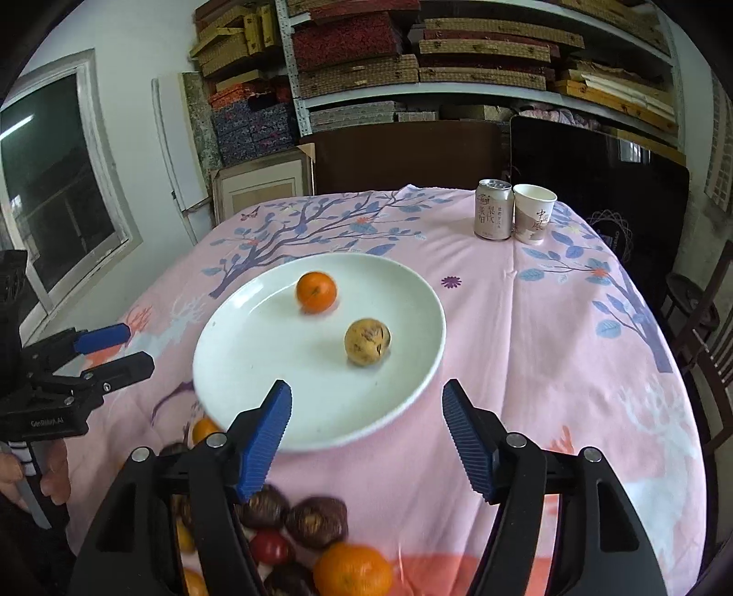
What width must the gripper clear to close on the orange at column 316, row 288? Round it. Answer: approximately 2 inches
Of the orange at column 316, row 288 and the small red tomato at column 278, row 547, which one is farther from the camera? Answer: the orange
